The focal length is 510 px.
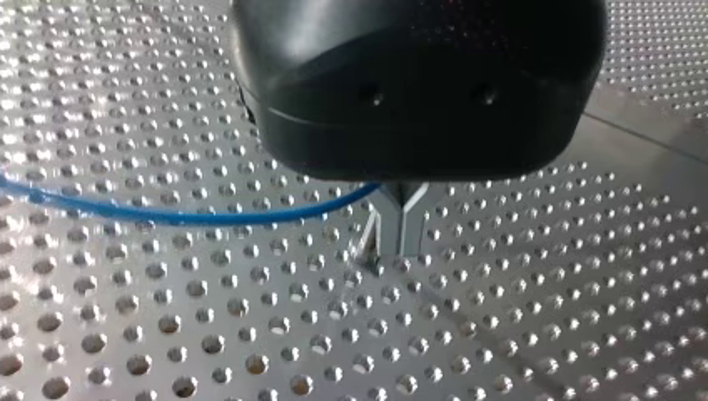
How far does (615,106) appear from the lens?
16.53 inches

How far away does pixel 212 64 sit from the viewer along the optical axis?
0.338 meters

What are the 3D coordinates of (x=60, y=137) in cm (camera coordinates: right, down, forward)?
(-15.8, -3.9, 27.0)

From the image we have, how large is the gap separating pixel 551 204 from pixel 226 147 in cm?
20.0

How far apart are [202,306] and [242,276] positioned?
2.3 centimetres

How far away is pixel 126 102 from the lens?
0.295 m

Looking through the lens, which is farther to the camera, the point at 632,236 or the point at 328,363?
the point at 632,236

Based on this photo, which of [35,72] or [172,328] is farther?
[35,72]

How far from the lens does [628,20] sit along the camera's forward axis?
21.75 inches

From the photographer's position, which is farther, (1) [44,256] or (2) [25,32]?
(2) [25,32]

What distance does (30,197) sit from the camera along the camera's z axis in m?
0.237

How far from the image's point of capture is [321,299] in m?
0.234

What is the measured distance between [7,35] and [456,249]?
301 millimetres

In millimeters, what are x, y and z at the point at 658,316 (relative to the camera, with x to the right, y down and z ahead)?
(161, 56, 274)

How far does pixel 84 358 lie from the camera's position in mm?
194

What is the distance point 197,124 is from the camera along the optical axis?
300 millimetres

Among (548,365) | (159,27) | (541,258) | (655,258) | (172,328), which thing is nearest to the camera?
(172,328)

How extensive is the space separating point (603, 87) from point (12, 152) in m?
0.430

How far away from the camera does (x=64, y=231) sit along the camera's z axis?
22.9cm

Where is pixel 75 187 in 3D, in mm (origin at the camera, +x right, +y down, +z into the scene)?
(-137, -12, 248)

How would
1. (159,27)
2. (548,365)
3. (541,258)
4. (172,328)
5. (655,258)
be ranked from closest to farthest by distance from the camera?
(172,328)
(548,365)
(541,258)
(655,258)
(159,27)

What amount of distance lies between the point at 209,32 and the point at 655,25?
0.482m

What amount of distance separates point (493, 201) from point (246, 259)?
15.3 centimetres
